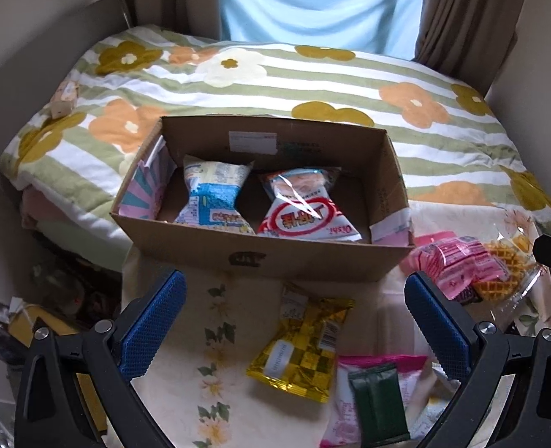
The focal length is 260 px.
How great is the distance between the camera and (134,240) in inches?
11.15

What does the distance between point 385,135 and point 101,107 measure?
0.842 metres

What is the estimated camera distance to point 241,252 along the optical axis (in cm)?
26.2

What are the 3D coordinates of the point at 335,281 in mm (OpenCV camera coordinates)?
(73, 72, 314)

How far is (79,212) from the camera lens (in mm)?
503

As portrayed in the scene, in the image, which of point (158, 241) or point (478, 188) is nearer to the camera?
point (158, 241)

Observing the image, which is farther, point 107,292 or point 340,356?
point 107,292

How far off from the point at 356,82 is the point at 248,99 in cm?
42.9

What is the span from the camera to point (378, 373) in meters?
0.233

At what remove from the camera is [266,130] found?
331 mm

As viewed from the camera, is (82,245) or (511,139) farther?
(511,139)

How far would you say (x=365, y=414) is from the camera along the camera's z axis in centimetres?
20.5

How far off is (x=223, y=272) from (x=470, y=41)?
158.4 cm

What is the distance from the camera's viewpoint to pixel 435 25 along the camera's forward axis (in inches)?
32.57

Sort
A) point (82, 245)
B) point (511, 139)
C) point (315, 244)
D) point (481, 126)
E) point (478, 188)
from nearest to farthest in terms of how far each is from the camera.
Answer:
point (315, 244)
point (478, 188)
point (82, 245)
point (481, 126)
point (511, 139)

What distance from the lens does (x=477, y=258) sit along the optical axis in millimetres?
253

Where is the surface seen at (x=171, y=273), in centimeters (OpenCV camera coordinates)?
(-4.4, 2.2, 10.4)

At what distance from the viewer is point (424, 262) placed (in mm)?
290

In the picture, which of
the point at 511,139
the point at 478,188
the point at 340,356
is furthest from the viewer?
the point at 511,139

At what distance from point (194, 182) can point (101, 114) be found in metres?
0.614

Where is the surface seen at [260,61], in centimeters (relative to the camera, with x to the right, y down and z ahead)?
(-7.3, -64.7, 90.2)

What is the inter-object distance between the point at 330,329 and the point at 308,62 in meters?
1.014

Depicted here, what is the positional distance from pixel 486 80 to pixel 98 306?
2213 mm
